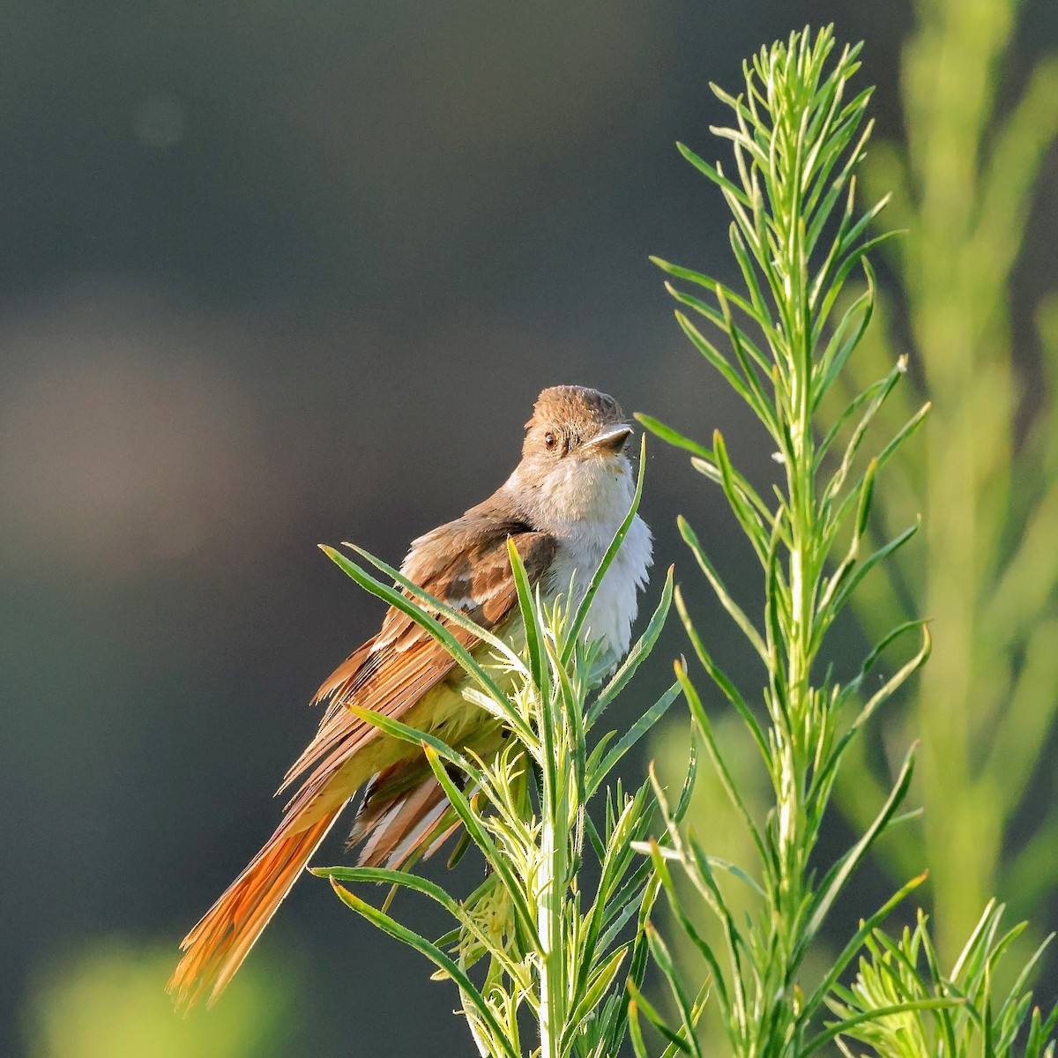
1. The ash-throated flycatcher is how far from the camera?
Around 49.6 cm.
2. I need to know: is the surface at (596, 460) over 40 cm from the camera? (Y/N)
Y
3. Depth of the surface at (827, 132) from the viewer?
Its depth is about 26.4 cm.
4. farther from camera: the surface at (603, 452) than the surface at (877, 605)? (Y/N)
Y
